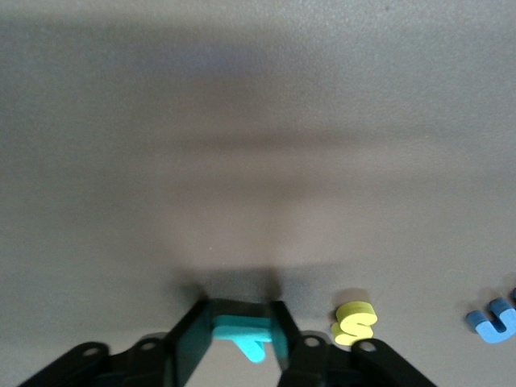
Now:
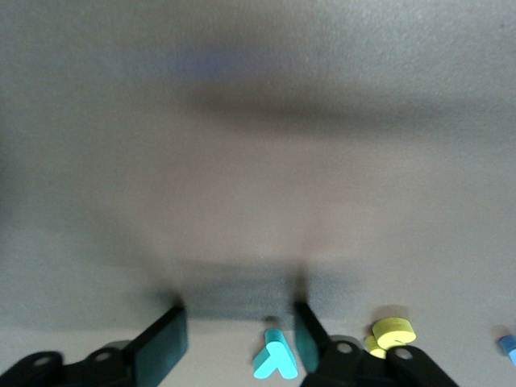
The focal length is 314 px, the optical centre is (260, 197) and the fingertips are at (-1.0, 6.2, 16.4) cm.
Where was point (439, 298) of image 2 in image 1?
[394, 277]
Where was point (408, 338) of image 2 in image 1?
[369, 320]
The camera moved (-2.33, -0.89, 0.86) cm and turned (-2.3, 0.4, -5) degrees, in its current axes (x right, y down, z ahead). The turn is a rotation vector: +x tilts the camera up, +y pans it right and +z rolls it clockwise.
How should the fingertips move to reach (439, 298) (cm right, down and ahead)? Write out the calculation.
Same point in image 1: (394, 277)
Lens distortion: small
With the camera's turn undone = (394, 277) rotated by (2.3, -0.4, 5) degrees = (383, 275)
Shift in x = 383 - 439 = -56 px
Pixels from centre = 383 - 260 = 123 px
Depth = (focal length * move right - pixels from centre * move ahead) / shift = (314 * (-2.33) - 123 * 0.86) / (-56) = (-731.62 - 105.78) / (-56) = -837.4 / (-56) = 15.0 cm
Right of the camera = (x - centre x) * depth / focal length = (439 - 260) * 15.0 / 314 = 8.6 cm
Down from the camera = (y - centre y) * depth / focal length = (298 - 197) * 15.0 / 314 = 4.8 cm
Offset = (right, down, depth) - fingertips = (8.6, 4.8, 15.0) - (-1.0, 6.2, 16.4) = (9.6, -1.4, -1.4) cm
Would the fingertips close on that exact spot? no
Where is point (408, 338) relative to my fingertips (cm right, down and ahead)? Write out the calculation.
Same point in image 1: (369, 320)
Lens distortion: small
With the camera's turn undone = (369, 320) rotated by (2.3, -0.4, 5) degrees = (355, 314)
Shift in x = 355 - 408 = -53 px
Pixels from centre = 355 - 260 = 95 px
Depth = (focal length * move right - pixels from centre * move ahead) / shift = (314 * (-2.33) - 95 * 0.86) / (-53) = (-731.62 - 81.7) / (-53) = -813.32 / (-53) = 15.3 cm
Right of the camera = (x - centre x) * depth / focal length = (408 - 260) * 15.3 / 314 = 7.2 cm
Down from the camera = (y - centre y) * depth / focal length = (338 - 197) * 15.3 / 314 = 6.9 cm
Offset = (right, down, depth) - fingertips = (7.2, 6.9, 15.3) - (-1.0, 6.2, 16.4) = (8.2, 0.7, -1.1) cm
Would the fingertips close on that exact spot? no
